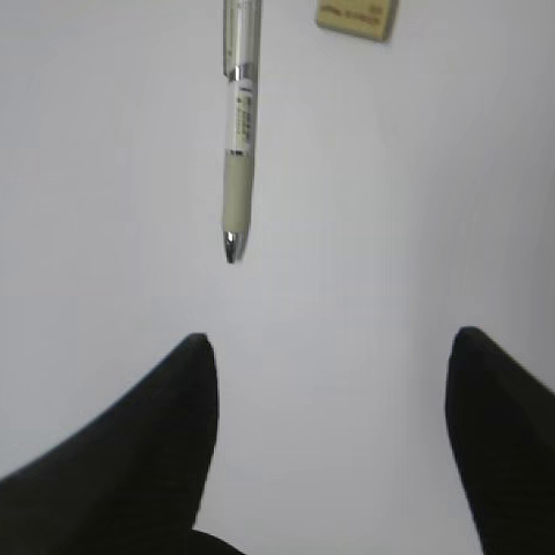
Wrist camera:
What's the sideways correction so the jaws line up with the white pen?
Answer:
4.0 centimetres to the left
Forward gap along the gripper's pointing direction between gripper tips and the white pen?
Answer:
~17.5 centimetres
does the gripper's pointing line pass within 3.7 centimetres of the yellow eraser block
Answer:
No
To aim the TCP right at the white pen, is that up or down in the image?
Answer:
Up
